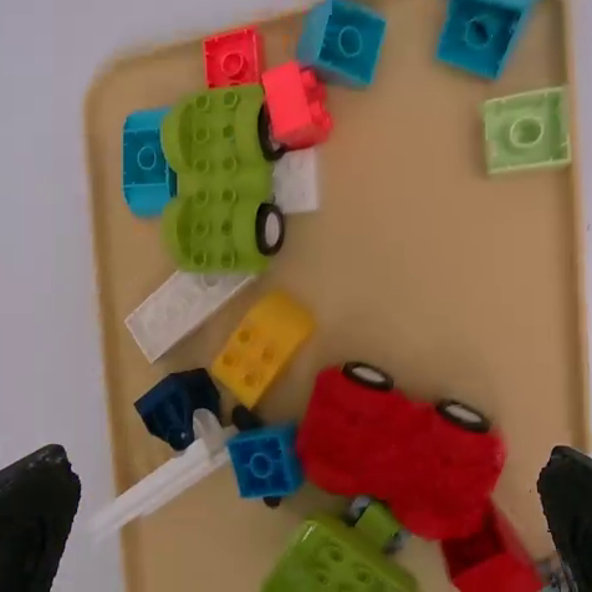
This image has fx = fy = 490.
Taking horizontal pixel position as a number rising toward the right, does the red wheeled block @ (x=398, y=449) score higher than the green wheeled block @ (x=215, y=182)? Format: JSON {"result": "yes"}
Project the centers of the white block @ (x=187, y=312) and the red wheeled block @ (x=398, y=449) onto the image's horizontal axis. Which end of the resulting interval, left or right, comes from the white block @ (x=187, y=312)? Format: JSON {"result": "left"}
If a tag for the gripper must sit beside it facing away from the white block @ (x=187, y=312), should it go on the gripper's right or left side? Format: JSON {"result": "right"}
